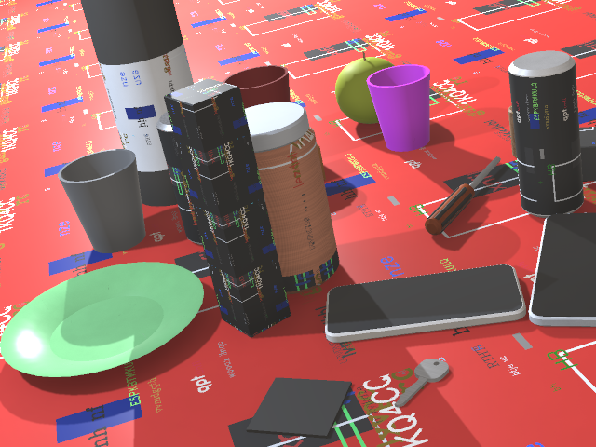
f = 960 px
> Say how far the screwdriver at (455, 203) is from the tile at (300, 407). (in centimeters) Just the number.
28.1
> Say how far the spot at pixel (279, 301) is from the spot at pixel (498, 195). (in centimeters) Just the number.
25.2
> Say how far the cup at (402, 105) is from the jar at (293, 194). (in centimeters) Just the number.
27.5
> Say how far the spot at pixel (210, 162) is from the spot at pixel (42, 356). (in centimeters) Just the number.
22.0
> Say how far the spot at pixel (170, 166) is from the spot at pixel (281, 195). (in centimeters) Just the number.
16.6
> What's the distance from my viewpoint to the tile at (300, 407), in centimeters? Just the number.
65.2
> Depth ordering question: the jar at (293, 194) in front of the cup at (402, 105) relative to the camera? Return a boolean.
true
